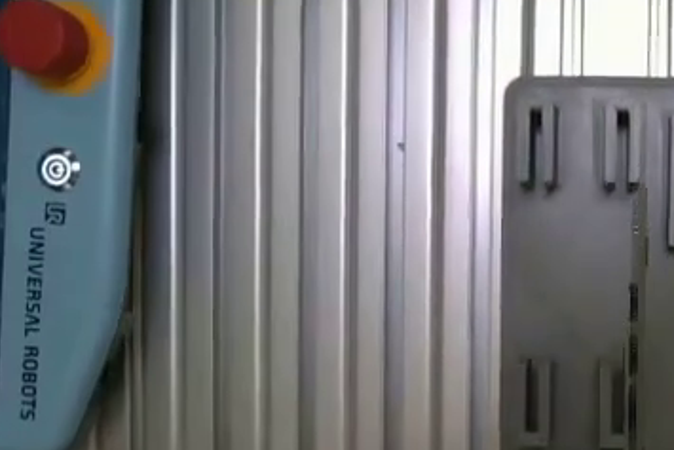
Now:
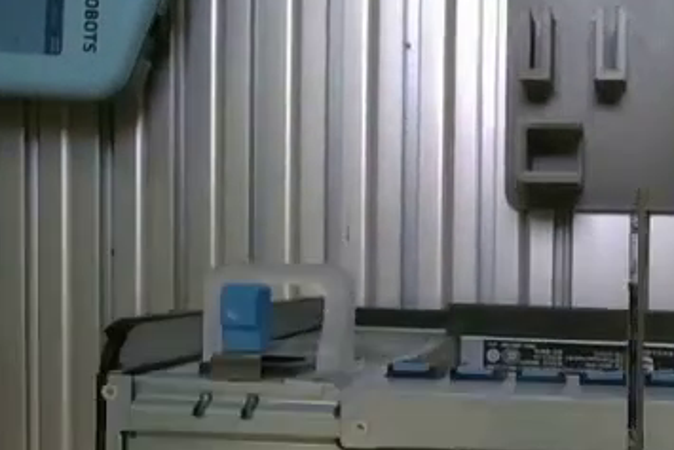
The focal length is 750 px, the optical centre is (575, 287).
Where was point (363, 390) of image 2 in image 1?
out of view
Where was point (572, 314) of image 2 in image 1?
out of view
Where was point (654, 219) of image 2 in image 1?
out of view
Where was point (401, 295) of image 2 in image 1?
out of view
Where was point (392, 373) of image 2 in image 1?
out of view
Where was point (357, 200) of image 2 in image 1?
out of view
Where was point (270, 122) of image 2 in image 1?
out of view
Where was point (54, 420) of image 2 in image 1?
out of view
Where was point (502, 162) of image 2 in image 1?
out of view
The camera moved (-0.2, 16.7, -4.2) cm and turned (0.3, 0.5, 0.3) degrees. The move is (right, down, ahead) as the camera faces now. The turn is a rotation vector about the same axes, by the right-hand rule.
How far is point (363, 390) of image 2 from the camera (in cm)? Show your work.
Match in image 1: out of view, so can't triangulate
Depth: about 21.6 cm
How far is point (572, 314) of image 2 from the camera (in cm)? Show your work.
Match in image 1: out of view, so can't triangulate
Depth: about 36.9 cm
